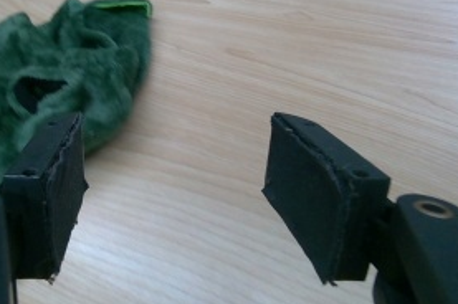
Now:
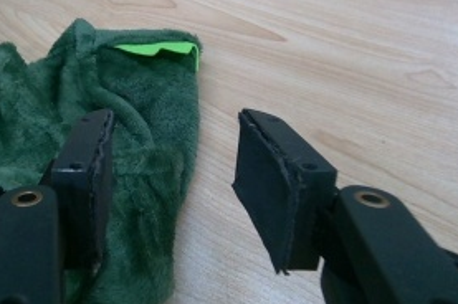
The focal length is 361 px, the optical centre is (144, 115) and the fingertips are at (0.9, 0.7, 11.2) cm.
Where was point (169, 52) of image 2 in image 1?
[130, 6]
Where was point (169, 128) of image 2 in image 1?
[130, 44]
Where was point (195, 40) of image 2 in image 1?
[148, 1]
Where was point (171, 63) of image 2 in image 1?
[132, 13]
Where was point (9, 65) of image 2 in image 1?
[24, 23]
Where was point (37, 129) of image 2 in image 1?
[45, 56]
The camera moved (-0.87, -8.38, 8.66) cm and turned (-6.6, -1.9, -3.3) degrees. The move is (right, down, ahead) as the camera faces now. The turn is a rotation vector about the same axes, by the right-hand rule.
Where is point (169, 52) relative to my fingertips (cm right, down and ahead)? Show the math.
In image 1: (130, 6)
Lens distortion: small
With the camera's turn undone = (130, 6) rotated by (6.6, 1.9, 3.3) degrees = (149, -41)
Shift in y = -41 - 52 = -93 px
Pixels from centre = -41 - 115 = -156 px
Depth = (focal length · move down - pixels from centre · move ahead) / shift = (361 · (-8.38) - (-156) · 8.66) / (-93) = (-3025.18 - (-1350.96)) / (-93) = -1674.22 / (-93) = 18.0 cm
Right of the camera = (x - centre x) · depth / focal length = (169 - 144) · 18.0 / 361 = 1.2 cm
Down from the camera = (y - centre y) · depth / focal length = (52 - 115) · 18.0 / 361 = -3.1 cm
Offset = (right, down, depth) - fingertips = (1.2, -3.1, 18.0) - (0.9, 0.7, 11.2) = (0.3, -3.8, 6.8) cm
Between the fingers? no
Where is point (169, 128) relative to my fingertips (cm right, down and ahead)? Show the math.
In image 1: (130, 44)
Lens distortion: small
With the camera's turn undone = (130, 44) rotated by (6.6, 1.9, 3.3) degrees = (147, -1)
Shift in y = -1 - 128 = -129 px
Pixels from centre = -1 - 115 = -116 px
Depth = (focal length · move down - pixels from centre · move ahead) / shift = (361 · (-8.38) - (-116) · 8.66) / (-129) = (-3025.18 - (-1004.56)) / (-129) = -2020.62 / (-129) = 15.7 cm
Right of the camera = (x - centre x) · depth / focal length = (169 - 144) · 15.7 / 361 = 1.1 cm
Down from the camera = (y - centre y) · depth / focal length = (128 - 115) · 15.7 / 361 = 0.6 cm
Offset = (right, down, depth) - fingertips = (1.1, 0.6, 15.7) - (0.9, 0.7, 11.2) = (0.2, -0.1, 4.5) cm
Between the fingers? no
